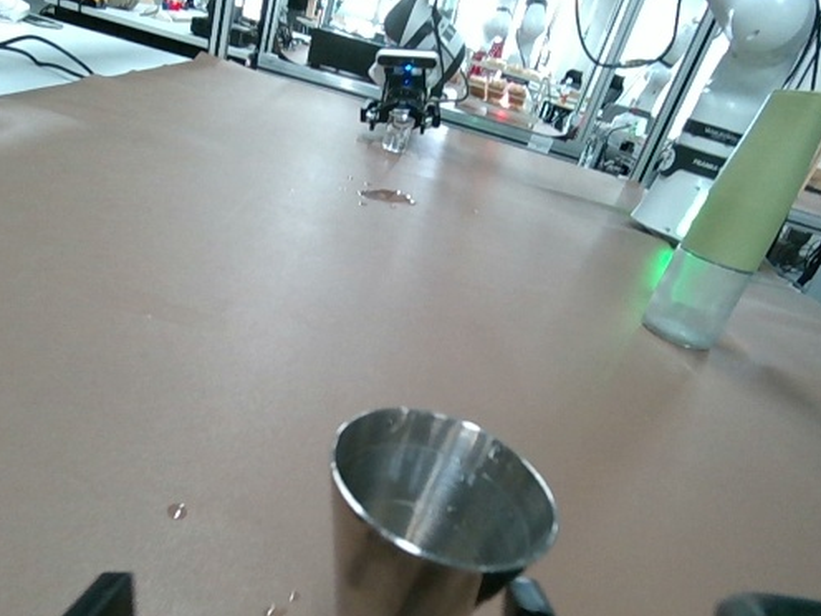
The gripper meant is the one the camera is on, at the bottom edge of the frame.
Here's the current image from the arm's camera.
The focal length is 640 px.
To be in line with the shiny silver jigger, the fingertips should slide 0.030 metres right.
In the wrist camera image, pointing straight at the shiny silver jigger requires the gripper to move up.
The depth of the shiny silver jigger is 0.150 metres.
